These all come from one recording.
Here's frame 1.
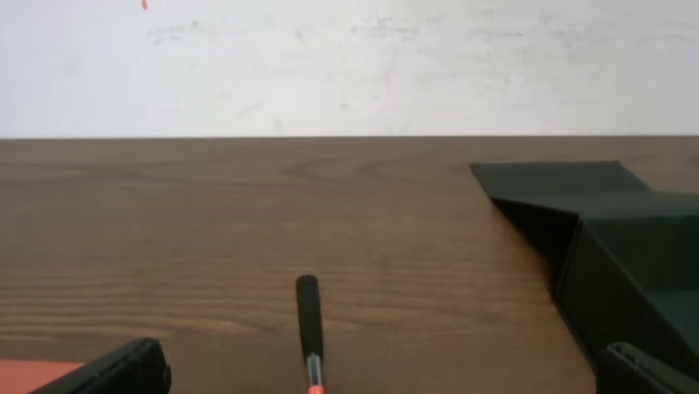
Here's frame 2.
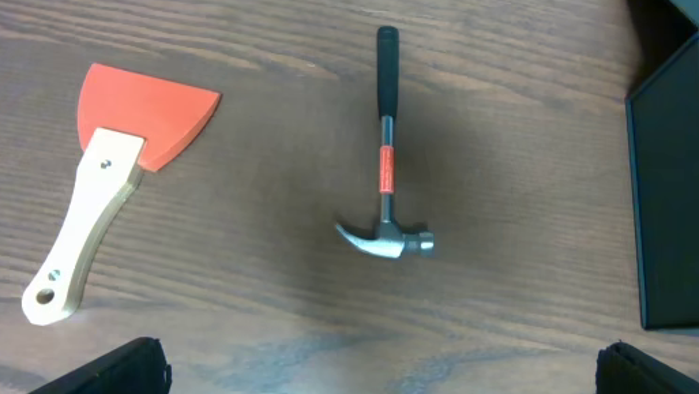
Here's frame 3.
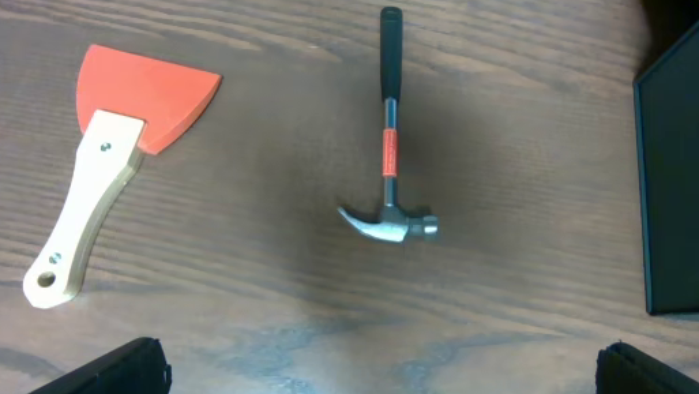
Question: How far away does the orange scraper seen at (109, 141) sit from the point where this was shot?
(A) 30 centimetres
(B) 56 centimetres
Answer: A

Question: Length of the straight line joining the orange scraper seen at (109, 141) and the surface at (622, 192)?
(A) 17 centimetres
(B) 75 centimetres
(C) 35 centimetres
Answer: C

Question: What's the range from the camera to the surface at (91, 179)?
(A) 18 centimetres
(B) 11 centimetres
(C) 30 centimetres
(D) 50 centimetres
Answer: C

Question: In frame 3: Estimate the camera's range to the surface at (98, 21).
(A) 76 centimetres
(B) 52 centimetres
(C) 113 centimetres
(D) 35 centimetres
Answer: D

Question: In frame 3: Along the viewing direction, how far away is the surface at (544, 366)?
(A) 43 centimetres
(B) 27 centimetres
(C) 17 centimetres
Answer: B

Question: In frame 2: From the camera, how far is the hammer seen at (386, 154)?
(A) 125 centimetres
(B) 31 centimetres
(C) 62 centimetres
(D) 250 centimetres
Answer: B

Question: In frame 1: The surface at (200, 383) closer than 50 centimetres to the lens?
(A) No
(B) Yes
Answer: B

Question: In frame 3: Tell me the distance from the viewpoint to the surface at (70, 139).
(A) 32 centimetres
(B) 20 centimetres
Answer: A

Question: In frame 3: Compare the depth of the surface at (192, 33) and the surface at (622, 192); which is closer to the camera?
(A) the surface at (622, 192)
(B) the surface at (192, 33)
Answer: A

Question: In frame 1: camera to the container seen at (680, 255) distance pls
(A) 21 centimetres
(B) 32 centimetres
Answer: B

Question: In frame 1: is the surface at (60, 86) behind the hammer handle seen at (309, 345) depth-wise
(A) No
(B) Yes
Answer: B

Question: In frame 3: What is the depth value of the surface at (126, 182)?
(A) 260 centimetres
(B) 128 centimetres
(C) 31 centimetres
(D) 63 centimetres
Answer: C

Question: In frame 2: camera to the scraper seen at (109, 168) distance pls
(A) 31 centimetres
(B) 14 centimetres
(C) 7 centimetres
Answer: A

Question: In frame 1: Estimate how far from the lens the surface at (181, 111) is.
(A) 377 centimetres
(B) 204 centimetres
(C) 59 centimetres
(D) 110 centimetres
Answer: C

